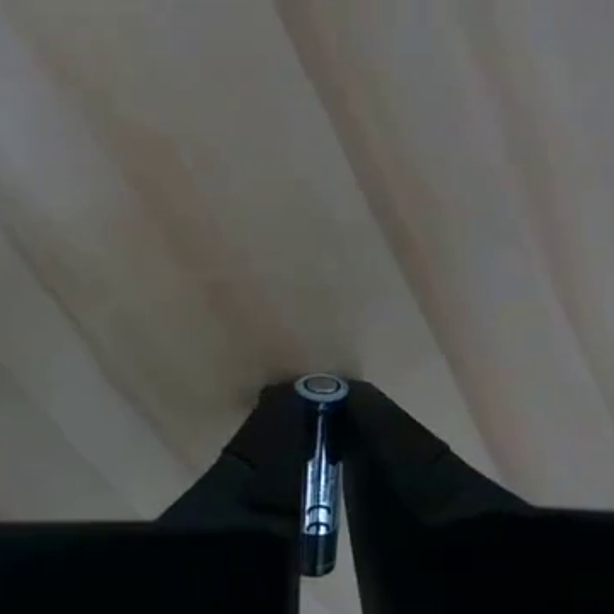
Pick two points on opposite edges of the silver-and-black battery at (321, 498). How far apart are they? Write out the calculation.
True span ≈ 3.8 cm
Edge pixels: (321, 374), (321, 575)
Span in the image = 575 - 374 = 201 px
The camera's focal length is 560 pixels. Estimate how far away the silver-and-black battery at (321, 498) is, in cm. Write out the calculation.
Distance from the camera = focal length * true span / span in the image = 560 * 3.8 / 201 = 10.6 cm
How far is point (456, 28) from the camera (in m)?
0.083
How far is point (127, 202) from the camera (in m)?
0.084
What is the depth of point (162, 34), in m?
0.077
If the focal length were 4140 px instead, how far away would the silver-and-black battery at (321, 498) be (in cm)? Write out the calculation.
Distance from the camera = focal length * true span / span in the image = 4140 * 3.8 / 201 = 78.3 cm
